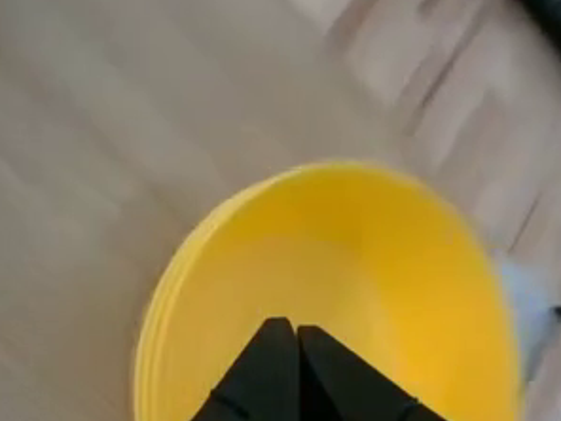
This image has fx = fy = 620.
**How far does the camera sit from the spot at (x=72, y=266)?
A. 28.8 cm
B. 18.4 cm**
B

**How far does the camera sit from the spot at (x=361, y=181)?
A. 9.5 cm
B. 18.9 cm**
B

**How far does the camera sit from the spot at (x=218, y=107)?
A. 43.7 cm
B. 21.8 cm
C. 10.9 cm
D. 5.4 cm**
B

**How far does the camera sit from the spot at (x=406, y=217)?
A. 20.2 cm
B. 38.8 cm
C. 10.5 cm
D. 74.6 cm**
A

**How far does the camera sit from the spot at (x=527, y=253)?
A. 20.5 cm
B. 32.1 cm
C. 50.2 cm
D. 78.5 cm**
C

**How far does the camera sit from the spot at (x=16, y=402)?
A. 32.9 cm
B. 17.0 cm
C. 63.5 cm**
B

